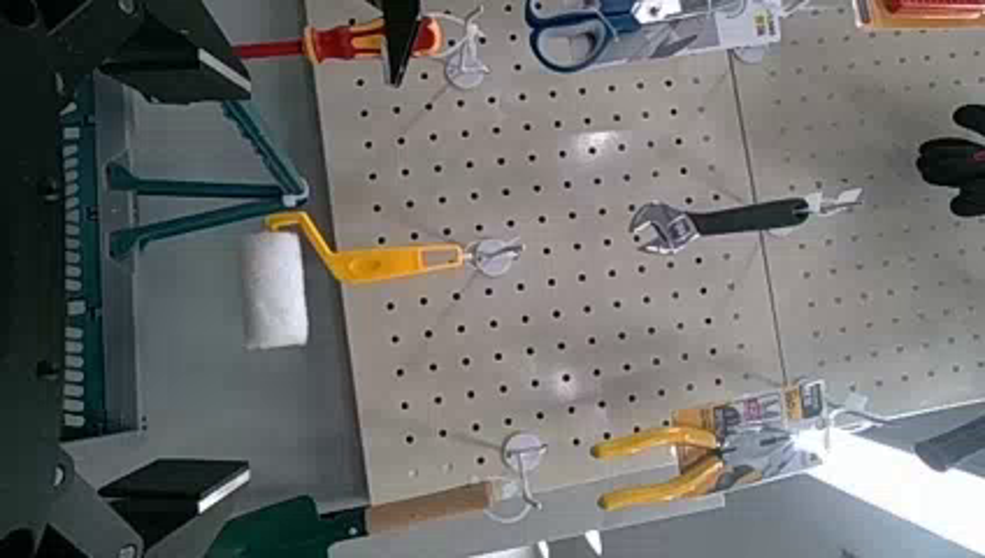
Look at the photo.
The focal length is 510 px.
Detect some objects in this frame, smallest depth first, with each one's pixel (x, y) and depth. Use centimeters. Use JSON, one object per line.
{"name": "white paint roller", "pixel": [272, 268], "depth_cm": 34.3}
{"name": "yellow pliers", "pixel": [753, 449], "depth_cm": 38.0}
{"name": "white pegboard hook", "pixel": [823, 205], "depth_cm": 40.1}
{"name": "white pegboard hook", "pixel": [523, 452], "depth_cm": 44.1}
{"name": "white pegboard hook", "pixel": [489, 256], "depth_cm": 44.7}
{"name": "white pegboard", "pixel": [588, 338], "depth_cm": 45.7}
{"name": "white pegboard hook", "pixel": [465, 70], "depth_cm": 45.8}
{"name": "white pegboard", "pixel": [881, 301], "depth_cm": 49.7}

